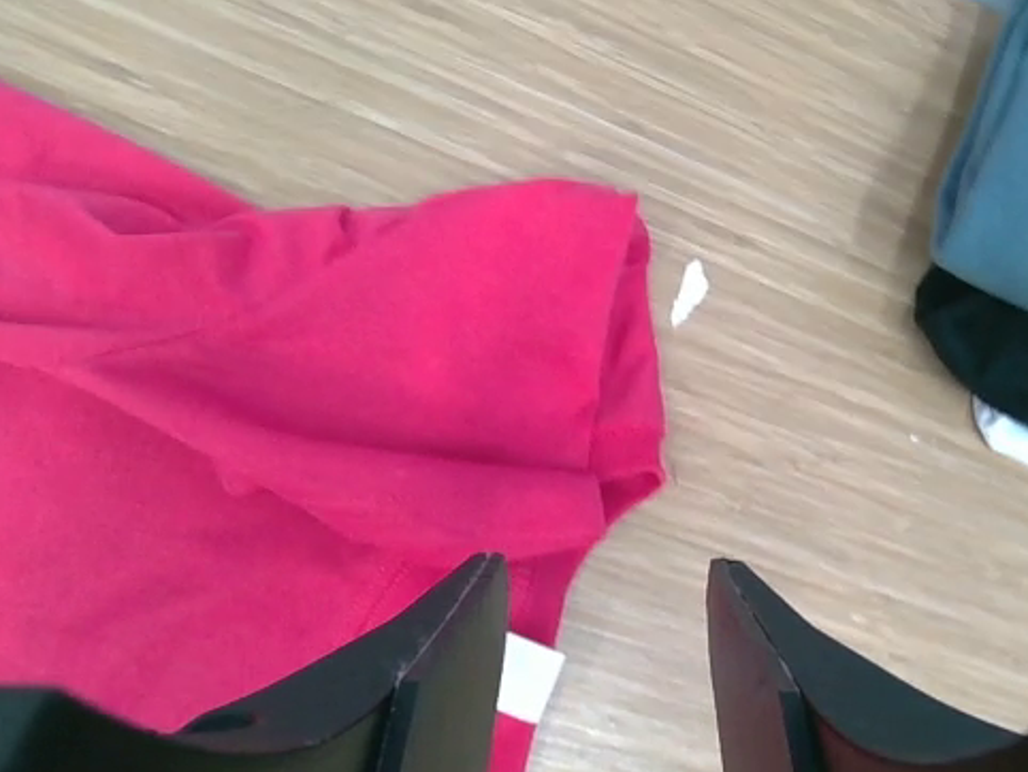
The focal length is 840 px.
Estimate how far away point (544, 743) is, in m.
0.315
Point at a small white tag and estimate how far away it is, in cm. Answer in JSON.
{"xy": [532, 668], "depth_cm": 28.2}
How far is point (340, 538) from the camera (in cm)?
29.6
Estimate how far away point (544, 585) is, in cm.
30.7
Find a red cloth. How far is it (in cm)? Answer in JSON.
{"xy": [227, 423], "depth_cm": 28.4}
